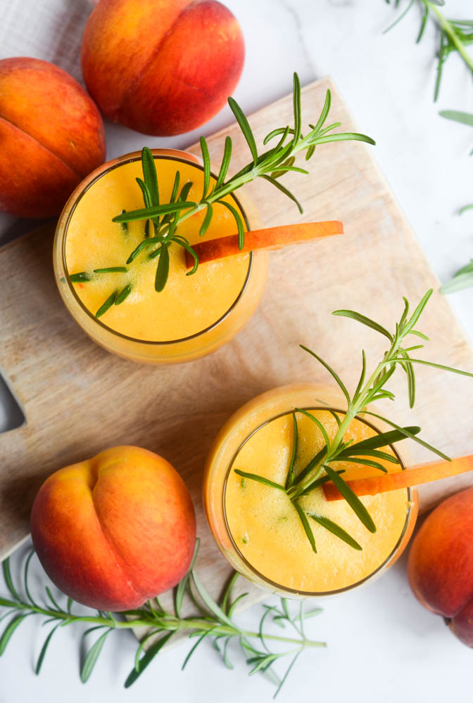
| breadth of the ripe peach at [114, 528] | 68 mm |
| the sprig of rosemary in drink at [222, 185] actual length | 120 mm |
| breadth of the glass of peach smoothie at [182, 294] | 87 mm |
| true width of the sprig of rosemary in drink at [222, 185] | 43 mm |
| grip width for the glass rim at [65, 230] | 77 mm |
| the rosemary leaf at [292, 454] real-world length | 32 mm |
